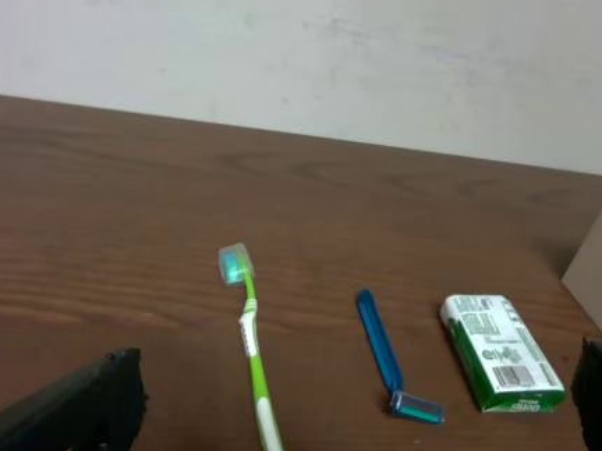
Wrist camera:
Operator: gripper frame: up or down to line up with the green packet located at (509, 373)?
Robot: Down
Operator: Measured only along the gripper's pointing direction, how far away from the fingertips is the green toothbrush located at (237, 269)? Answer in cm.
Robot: 22 centimetres
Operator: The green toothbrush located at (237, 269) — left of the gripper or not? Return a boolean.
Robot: True
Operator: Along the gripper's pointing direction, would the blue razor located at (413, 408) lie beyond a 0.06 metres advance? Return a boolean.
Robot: True
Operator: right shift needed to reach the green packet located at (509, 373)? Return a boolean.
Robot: True
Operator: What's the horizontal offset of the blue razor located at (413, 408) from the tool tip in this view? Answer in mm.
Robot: Right by 39 millimetres
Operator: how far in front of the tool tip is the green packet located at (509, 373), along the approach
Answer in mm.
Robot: 144 millimetres
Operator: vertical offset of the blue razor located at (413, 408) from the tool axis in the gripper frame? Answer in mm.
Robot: Down by 157 millimetres
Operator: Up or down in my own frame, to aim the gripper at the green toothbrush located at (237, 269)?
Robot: Down
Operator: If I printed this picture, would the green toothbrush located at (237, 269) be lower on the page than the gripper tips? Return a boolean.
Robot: False
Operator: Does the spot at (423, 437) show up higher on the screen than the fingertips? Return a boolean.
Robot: False
